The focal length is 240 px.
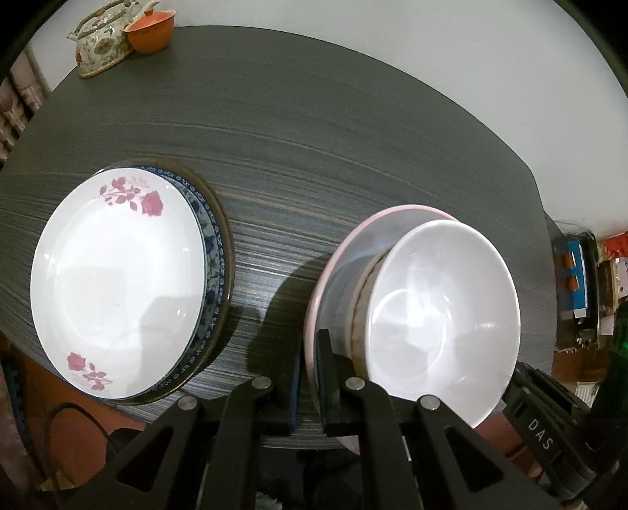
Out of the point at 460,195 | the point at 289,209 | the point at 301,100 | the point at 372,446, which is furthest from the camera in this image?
the point at 460,195

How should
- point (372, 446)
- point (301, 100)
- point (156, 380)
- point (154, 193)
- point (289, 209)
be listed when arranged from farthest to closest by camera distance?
point (301, 100) → point (289, 209) → point (154, 193) → point (156, 380) → point (372, 446)

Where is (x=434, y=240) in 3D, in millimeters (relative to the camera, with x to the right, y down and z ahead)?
(69, -15, 121)

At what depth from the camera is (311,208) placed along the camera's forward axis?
196mm

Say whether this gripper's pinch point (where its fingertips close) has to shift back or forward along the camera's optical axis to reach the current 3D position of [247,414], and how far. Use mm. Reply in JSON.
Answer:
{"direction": "back", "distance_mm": 70}

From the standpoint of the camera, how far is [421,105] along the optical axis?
288 mm

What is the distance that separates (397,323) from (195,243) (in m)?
0.146

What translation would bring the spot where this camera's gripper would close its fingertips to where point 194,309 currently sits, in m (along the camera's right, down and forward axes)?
(-0.076, -0.007, 0.014)

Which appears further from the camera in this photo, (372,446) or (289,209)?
(289,209)

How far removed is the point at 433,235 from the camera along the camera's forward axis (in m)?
0.118

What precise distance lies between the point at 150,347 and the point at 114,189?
0.408 ft

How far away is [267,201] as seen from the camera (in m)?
0.188

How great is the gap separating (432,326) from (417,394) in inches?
1.95

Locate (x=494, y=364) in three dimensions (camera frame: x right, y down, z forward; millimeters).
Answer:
(122, 64, 115)

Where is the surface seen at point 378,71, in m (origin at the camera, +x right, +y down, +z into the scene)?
(0.111, -0.318, 0.285)

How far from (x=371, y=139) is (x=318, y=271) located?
0.540 feet

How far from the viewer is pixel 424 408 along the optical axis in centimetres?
6.2

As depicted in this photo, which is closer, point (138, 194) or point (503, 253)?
point (138, 194)

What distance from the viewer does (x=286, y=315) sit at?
0.173 m

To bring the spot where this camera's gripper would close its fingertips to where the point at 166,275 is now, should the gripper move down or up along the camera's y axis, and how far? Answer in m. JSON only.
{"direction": "up", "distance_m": 0.029}

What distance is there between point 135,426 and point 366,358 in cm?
18.4

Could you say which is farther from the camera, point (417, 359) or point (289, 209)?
point (289, 209)

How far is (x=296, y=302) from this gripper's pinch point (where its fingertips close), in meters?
0.048

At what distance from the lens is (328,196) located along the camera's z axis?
0.203 meters

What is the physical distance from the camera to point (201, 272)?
0.149 meters

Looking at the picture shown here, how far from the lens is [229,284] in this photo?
149 millimetres

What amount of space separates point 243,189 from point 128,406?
0.659 ft
